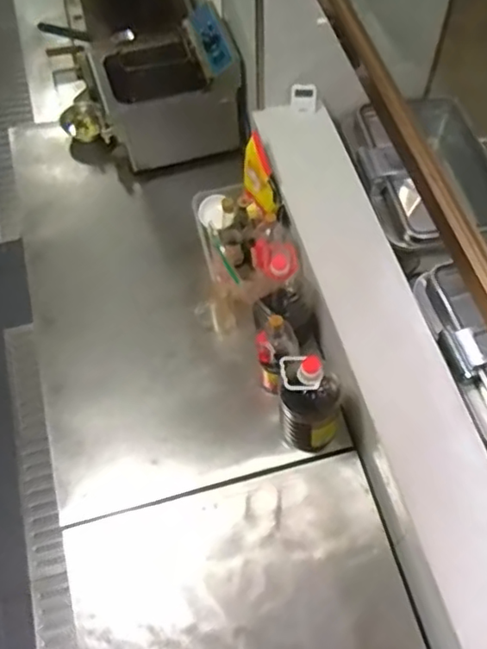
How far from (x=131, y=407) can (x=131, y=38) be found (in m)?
1.284

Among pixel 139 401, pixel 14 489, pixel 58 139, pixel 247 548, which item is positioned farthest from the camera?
pixel 14 489

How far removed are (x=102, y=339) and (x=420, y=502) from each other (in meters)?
1.097

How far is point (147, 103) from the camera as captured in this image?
2.101m

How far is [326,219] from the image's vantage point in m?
1.798

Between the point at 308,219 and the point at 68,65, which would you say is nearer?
the point at 308,219

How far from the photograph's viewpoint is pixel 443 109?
2.075 meters

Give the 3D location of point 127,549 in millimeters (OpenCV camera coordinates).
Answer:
(-304, 590, 1538)

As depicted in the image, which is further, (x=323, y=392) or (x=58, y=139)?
(x=58, y=139)

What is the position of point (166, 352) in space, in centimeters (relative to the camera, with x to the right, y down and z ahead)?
(-23.2, 9.0, 187.5)

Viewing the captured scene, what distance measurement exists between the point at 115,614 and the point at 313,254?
1118mm

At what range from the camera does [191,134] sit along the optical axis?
2191mm

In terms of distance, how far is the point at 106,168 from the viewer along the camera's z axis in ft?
7.391

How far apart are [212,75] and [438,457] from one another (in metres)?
1.414

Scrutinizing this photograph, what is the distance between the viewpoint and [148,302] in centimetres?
200.3

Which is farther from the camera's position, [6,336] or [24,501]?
[6,336]

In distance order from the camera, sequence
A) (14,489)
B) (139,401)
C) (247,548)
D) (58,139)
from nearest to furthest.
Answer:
(247,548) → (139,401) → (58,139) → (14,489)

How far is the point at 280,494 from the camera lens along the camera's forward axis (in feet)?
5.134

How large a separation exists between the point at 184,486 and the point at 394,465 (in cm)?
56.9

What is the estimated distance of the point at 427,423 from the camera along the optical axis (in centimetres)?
146.0

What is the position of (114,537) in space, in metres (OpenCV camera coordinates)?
(-0.339, 0.561, 1.553)

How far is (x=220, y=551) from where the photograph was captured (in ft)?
4.918

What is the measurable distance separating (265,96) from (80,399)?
1093mm
